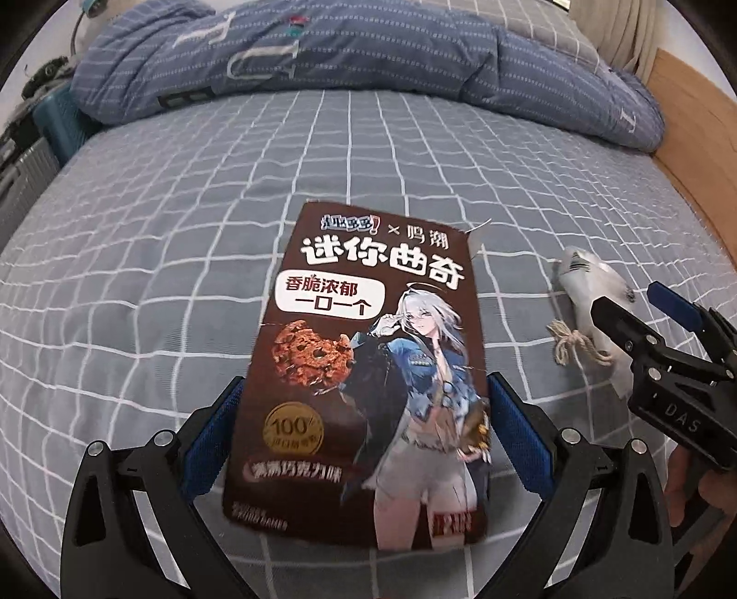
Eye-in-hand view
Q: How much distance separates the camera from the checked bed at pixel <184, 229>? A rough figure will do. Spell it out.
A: twenty centimetres
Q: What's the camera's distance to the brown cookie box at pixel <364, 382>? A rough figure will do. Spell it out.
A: nine centimetres
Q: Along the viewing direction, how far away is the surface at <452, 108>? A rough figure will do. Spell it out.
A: forty-three centimetres
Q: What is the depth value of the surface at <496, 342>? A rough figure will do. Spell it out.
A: sixteen centimetres
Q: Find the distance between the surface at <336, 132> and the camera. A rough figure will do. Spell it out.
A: thirty-two centimetres
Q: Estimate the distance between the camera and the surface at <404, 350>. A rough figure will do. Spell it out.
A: ten centimetres
